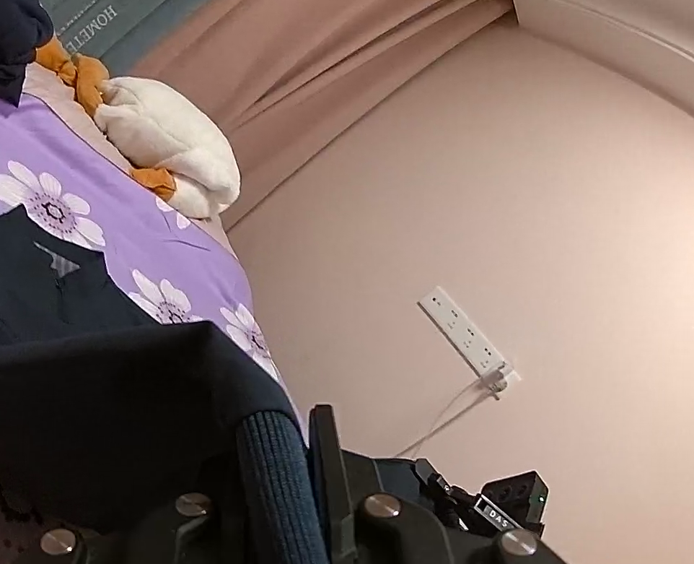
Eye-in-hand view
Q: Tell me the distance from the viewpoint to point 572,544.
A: Maybe 92.7 centimeters.
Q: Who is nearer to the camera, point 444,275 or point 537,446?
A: Point 537,446 is in front.
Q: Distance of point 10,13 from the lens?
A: I'd say 48.4 centimeters.
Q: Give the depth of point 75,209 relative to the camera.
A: 66.8 centimeters from the camera.
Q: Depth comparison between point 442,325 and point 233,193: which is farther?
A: Point 442,325 is further.
